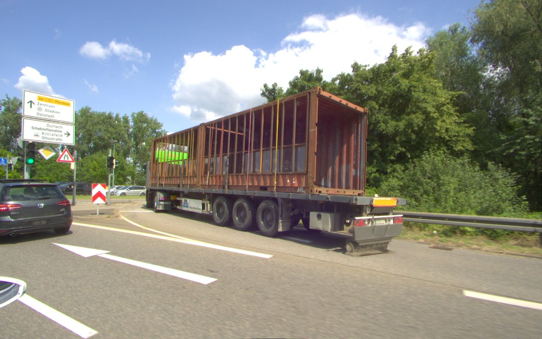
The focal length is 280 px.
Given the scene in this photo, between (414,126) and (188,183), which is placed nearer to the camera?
(188,183)

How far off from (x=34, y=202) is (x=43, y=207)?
203 millimetres

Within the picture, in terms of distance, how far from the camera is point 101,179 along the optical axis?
2922 inches

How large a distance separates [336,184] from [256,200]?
2.70m

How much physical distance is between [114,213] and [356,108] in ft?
33.7

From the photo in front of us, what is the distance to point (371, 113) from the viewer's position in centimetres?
839

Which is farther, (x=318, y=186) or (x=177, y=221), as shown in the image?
(x=177, y=221)

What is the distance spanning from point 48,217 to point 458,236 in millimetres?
11063

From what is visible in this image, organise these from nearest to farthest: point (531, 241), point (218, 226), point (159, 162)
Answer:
point (531, 241)
point (218, 226)
point (159, 162)

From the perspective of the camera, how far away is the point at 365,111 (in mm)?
8333

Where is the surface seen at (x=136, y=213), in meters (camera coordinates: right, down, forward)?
(-6.38, 1.77, 13.14)

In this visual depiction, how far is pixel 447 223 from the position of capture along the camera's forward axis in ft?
25.8

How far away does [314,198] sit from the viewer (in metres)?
6.67

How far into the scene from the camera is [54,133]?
14.9 metres

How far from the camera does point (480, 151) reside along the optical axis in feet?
65.6

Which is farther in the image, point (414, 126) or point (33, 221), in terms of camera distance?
point (414, 126)

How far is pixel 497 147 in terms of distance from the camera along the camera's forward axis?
22327 mm

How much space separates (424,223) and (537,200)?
1563 cm

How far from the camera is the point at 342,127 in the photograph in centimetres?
913

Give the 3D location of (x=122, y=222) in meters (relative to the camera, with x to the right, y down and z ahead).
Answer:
(-5.27, 1.63, 9.78)

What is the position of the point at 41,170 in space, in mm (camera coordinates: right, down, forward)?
(-57206, -980, 68866)

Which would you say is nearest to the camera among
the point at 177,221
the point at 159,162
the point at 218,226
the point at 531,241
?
the point at 531,241

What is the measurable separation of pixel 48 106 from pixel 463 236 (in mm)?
19436
